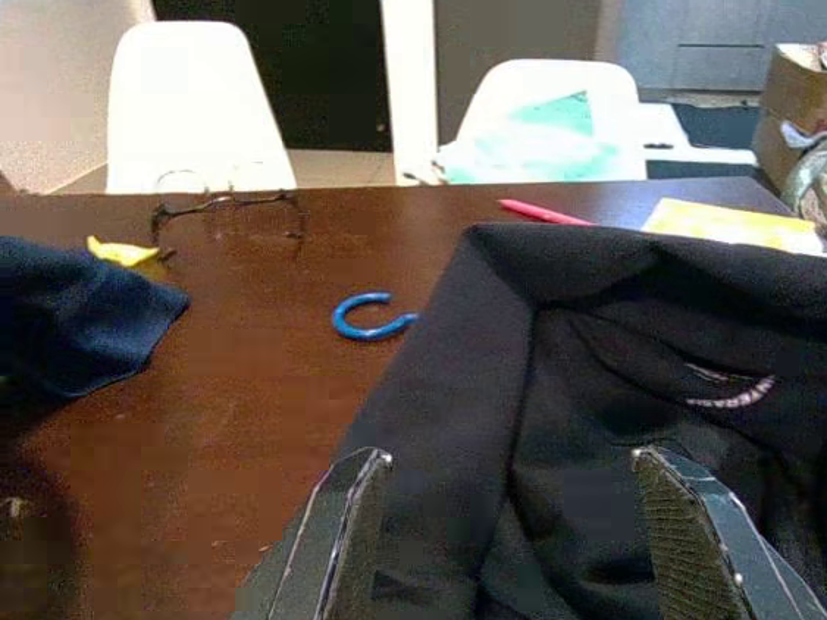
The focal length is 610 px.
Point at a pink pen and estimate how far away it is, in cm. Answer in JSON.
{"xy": [517, 206], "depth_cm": 58.7}
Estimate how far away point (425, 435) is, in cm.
23.9
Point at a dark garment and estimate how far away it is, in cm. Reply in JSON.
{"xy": [82, 322], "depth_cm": 37.7}
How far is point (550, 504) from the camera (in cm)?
22.4
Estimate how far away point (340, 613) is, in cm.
7.5
